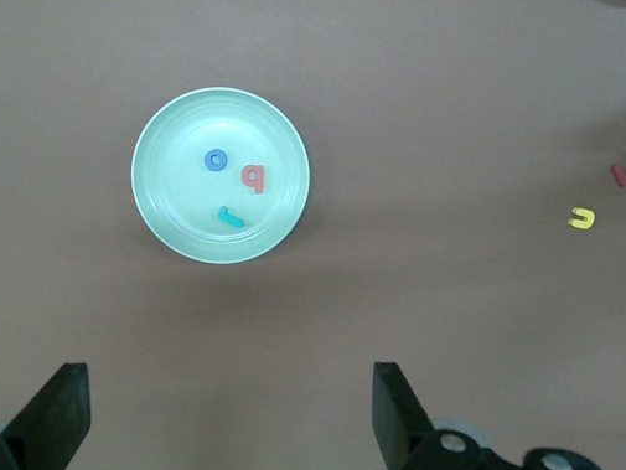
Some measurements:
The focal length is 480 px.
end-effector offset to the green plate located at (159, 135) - 4.2 inches left, then 3.6 inches up, then 14.9 inches forward.
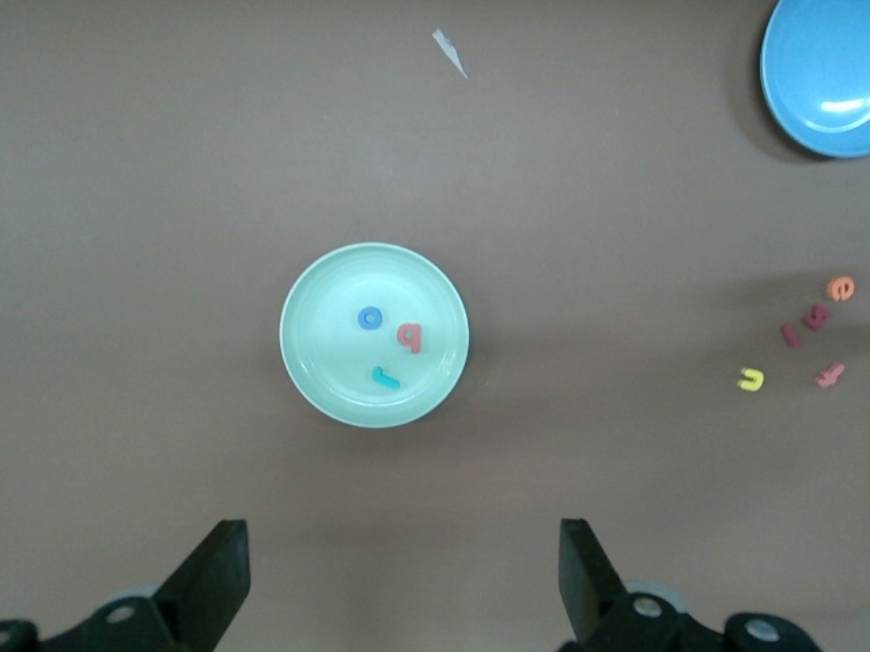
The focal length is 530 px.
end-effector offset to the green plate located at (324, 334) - 4.5 inches left, then 0.9 inches up, then 15.9 inches forward.
